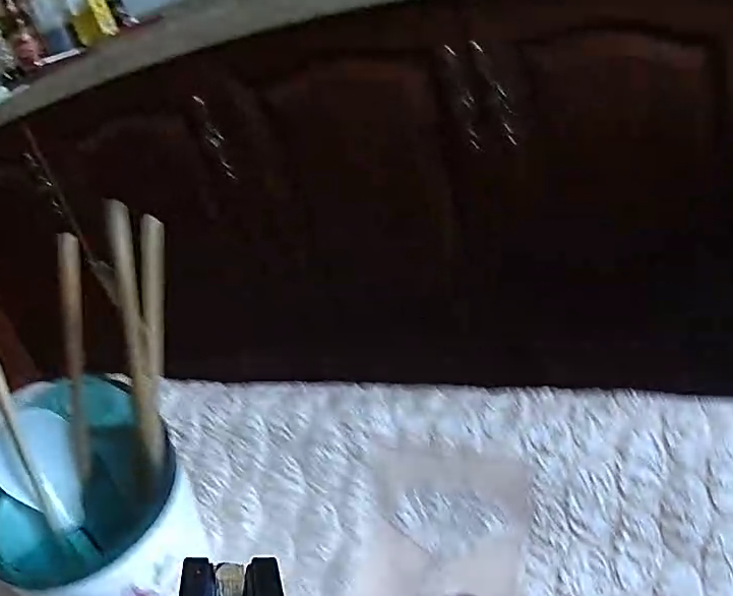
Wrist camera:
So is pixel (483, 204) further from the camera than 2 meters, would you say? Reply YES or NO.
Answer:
NO.
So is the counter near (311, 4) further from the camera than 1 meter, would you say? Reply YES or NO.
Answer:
NO.
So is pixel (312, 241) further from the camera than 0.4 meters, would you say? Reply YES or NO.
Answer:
YES.
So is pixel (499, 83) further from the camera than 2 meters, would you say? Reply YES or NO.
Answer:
NO.
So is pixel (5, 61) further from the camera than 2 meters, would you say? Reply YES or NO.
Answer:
NO.
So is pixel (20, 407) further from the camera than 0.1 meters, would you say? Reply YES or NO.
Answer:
YES.
